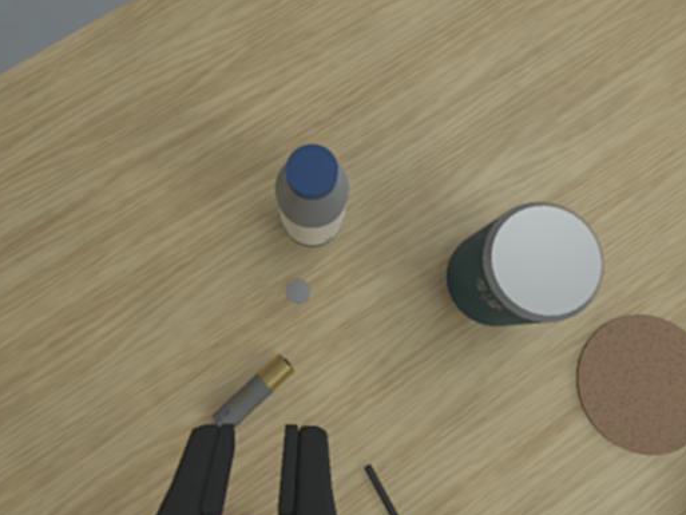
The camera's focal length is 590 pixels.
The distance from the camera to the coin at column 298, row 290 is 45.5cm.
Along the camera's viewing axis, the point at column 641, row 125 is 49.1cm out.
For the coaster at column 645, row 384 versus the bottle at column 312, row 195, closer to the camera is the bottle.
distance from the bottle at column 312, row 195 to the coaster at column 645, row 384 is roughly 30.5cm
